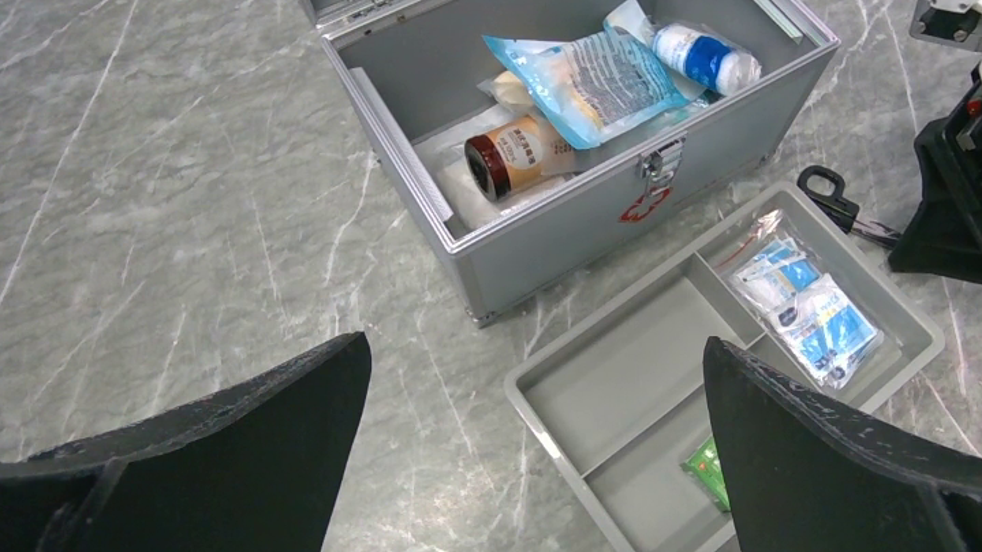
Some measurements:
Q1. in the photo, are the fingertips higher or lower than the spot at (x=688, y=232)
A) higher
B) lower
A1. B)

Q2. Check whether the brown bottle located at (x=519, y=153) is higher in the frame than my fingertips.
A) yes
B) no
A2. A)

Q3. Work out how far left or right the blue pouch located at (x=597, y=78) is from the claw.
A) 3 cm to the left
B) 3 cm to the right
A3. B)

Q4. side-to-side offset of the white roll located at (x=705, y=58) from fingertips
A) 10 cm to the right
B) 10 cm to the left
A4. A)

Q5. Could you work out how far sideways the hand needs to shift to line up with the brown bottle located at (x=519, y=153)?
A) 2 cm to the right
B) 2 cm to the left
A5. B)

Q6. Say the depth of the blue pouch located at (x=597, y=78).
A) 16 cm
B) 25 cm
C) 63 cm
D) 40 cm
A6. D)

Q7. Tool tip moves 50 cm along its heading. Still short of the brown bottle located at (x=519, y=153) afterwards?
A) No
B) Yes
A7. A)

